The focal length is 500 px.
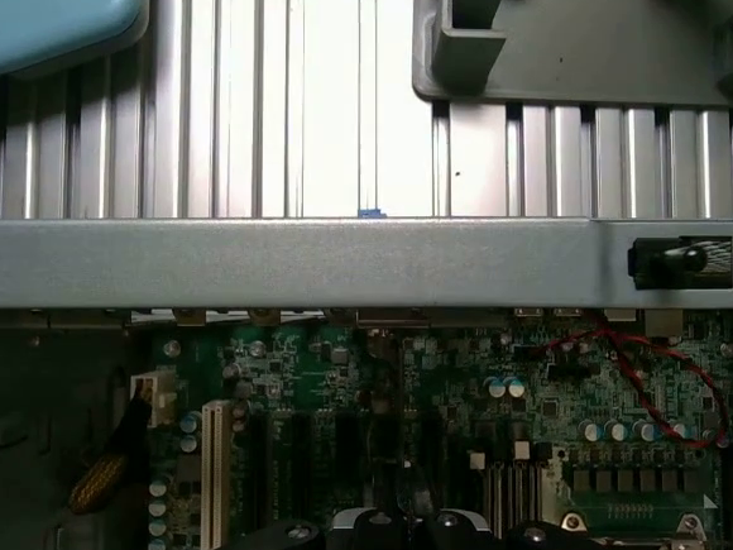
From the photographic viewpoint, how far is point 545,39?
0.878ft

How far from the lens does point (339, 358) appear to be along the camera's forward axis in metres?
0.24

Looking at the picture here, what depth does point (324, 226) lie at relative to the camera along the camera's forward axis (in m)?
0.09

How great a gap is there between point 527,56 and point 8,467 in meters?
0.29

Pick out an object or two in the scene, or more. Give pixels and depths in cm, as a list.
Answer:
- green board (466,411): 23.8 cm
- case wall (339,259): 9.1 cm

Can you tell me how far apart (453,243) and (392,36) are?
0.22 m

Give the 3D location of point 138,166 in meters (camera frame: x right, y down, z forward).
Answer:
(-0.122, -0.058, 0.265)

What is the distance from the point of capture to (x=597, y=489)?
0.23 metres

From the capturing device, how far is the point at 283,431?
237 mm

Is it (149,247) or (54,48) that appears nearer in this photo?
(149,247)

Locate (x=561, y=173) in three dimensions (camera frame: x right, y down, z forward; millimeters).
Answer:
(105, -54, 268)

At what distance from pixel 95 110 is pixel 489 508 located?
28.6 centimetres

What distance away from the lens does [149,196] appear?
0.868ft

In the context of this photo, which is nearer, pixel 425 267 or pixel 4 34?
pixel 425 267

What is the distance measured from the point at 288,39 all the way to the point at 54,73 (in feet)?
0.42

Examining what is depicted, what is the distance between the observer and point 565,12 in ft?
0.88

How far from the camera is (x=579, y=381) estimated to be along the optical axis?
23.8 cm

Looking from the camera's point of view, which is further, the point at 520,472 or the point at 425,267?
the point at 520,472
